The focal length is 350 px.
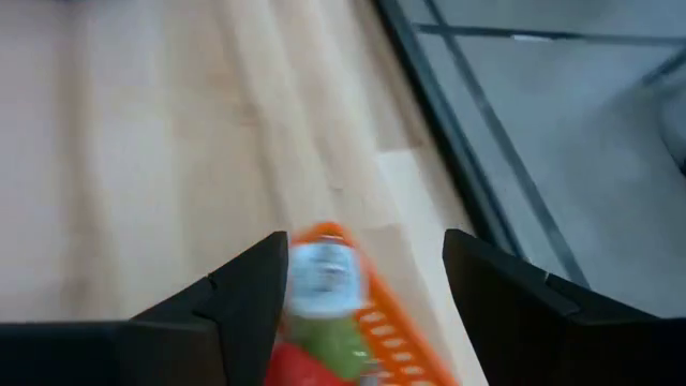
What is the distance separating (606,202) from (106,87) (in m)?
1.94

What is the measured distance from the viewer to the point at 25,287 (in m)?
0.16

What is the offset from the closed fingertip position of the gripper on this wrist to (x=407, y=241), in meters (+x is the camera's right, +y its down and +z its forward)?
(0.033, 0.015, 0.125)

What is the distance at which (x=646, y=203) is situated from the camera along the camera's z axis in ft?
5.52

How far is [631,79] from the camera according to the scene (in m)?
2.16

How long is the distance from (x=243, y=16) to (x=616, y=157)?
2.11 metres

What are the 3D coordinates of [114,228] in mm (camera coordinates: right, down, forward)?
(-122, 20, 185)

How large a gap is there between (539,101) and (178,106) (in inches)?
77.06

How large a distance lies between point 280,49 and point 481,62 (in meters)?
1.77

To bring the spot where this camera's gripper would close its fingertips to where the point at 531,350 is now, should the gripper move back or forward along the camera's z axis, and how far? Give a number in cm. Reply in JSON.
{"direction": "back", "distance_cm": 4.2}

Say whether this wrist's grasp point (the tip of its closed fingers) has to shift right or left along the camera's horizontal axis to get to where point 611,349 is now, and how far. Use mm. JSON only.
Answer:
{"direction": "right", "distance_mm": 28}

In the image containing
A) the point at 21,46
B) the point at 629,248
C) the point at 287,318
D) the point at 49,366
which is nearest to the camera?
the point at 49,366

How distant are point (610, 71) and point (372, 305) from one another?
2682mm

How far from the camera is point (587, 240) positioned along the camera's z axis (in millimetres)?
1454

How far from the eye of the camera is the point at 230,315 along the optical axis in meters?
0.06

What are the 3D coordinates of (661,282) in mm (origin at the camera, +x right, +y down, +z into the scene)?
(1364, 386, 1477)

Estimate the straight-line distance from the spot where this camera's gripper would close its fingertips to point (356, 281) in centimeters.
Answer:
3.6

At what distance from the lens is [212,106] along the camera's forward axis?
23.3 cm

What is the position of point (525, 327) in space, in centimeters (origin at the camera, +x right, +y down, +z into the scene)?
(3.6, 2.7, 6.8)

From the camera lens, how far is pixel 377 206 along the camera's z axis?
0.24 m

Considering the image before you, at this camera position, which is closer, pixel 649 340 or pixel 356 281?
pixel 649 340

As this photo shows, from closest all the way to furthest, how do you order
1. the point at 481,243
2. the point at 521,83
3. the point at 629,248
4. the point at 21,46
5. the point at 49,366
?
the point at 49,366, the point at 481,243, the point at 21,46, the point at 629,248, the point at 521,83

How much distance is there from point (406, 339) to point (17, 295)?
181mm

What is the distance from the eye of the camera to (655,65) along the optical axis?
232.2cm

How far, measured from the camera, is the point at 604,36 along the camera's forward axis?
90.48 inches

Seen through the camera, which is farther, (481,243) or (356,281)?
(356,281)

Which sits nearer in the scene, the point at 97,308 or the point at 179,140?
the point at 97,308
